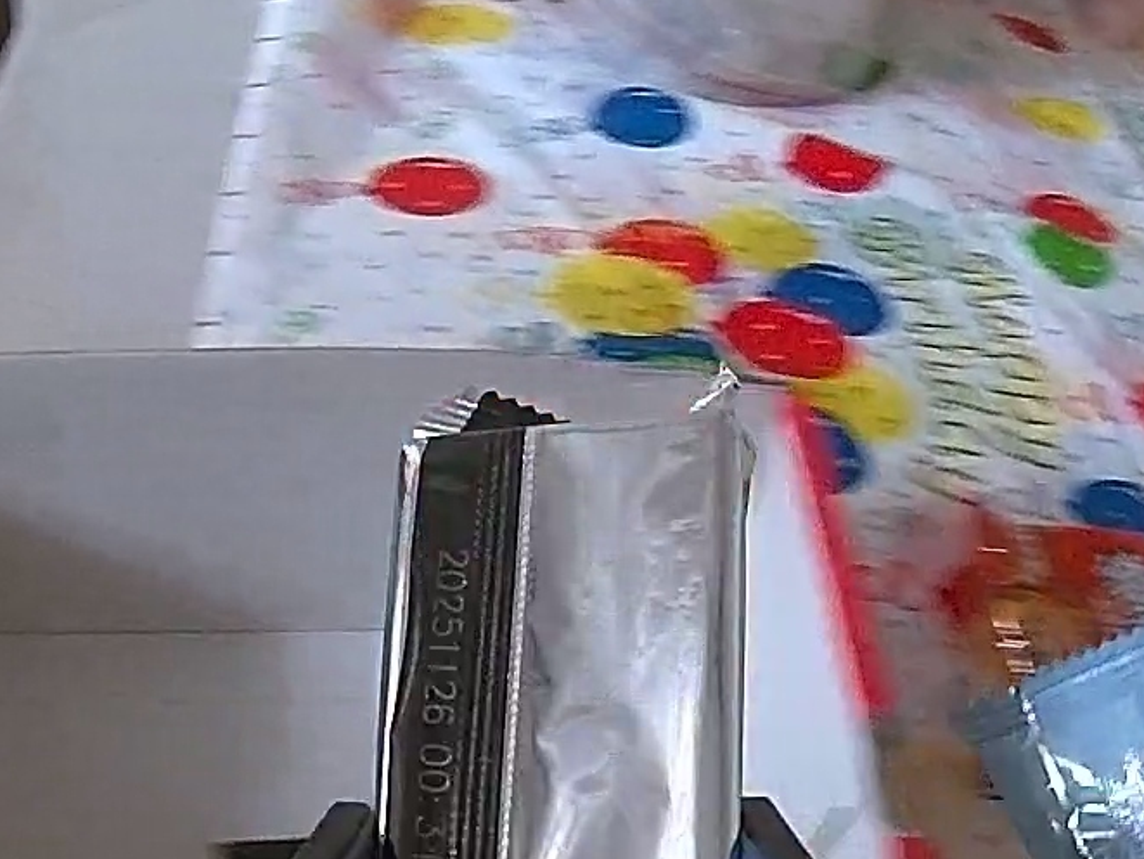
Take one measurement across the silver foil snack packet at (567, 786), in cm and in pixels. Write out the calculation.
Physical size ≈ 4.0 cm
Opposite edges: (382, 777), (738, 795)
Size in pixels = sqrt((738 - 382)^2 + (795 - 777)^2) = 356 px
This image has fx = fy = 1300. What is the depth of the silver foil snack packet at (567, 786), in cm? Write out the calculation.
Distance = focal length * physical size / size in pixels = 1300 * 4.0 / 356 = 14.6 cm
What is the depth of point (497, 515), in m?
0.16
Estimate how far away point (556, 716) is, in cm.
14.4
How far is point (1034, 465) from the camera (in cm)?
46.2
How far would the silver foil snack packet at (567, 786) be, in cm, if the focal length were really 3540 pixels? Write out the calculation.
Distance = focal length * physical size / size in pixels = 3540 * 4.0 / 356 = 39.8 cm
